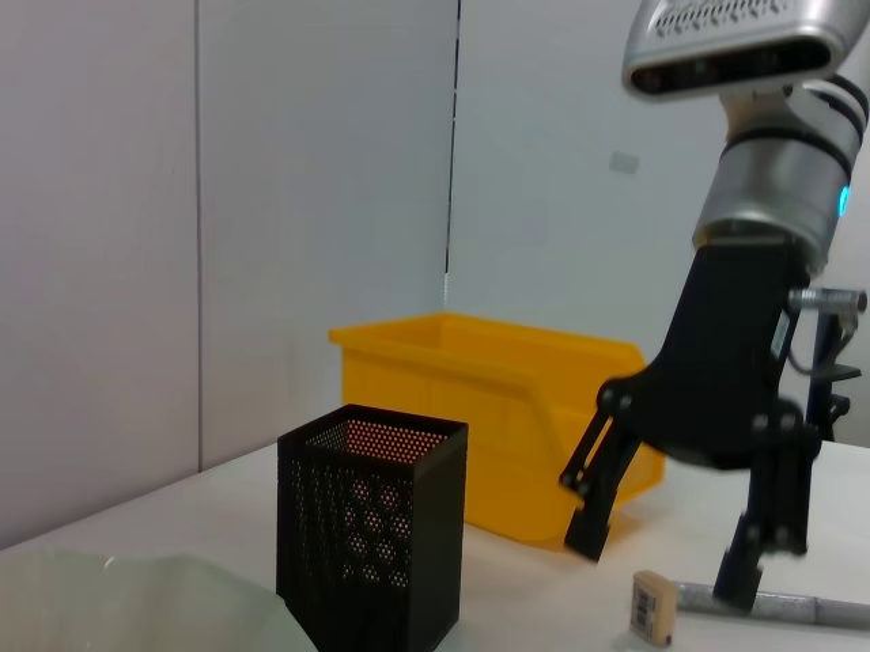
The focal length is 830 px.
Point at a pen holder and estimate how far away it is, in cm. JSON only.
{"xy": [370, 530], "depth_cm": 38.0}
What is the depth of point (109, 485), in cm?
57.2
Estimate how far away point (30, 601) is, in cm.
37.0
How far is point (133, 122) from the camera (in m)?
0.546
